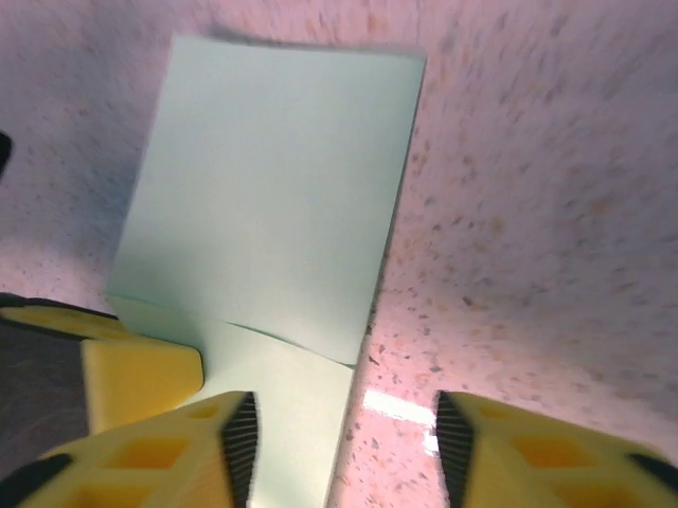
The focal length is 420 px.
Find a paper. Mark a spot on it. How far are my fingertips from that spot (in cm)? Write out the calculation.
Where the fingertips would meet: pixel (346, 412), depth ~ 9.3 cm
Paper: pixel (265, 200), depth ~ 15.4 cm
Ahead = object depth - fingertip depth = 15.4 - 9.3 = 6.1 cm
Right of the fingertips ~ -2.9 cm
Down from the fingertips ~ -5.6 cm
Distance = sqrt(ahead**2 + right**2 + down**2) = sqrt(6.1**2 + (-2.9)**2 + (-5.6)**2) = 8.8 cm
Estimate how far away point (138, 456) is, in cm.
7.0
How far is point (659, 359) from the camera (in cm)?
9.6
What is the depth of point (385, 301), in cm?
13.2
